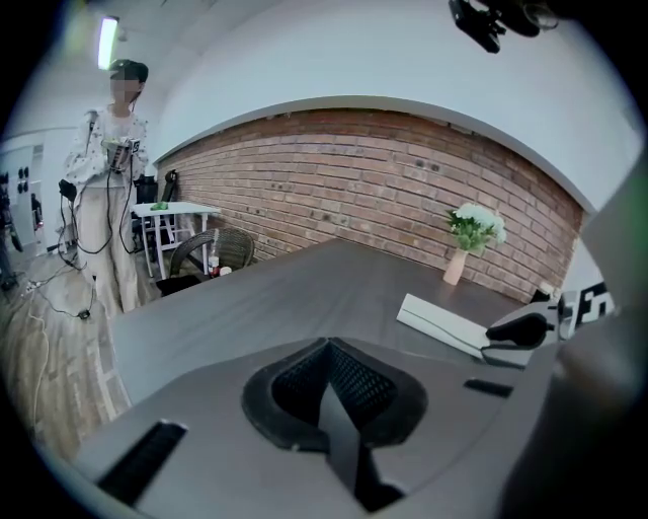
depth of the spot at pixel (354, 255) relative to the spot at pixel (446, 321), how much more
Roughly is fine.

Roughly 34 cm.

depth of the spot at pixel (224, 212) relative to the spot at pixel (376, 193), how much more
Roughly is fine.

Roughly 46 cm.

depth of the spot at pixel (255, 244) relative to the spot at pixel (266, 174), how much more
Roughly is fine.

Roughly 17 cm.

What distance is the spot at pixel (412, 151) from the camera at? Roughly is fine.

Roughly 56 cm.

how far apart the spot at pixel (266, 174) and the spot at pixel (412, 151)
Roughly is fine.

Roughly 85 cm.

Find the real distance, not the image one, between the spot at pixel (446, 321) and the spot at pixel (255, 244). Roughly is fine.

Roughly 112 cm.

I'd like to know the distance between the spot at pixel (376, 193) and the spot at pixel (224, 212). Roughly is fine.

Roughly 120 cm.

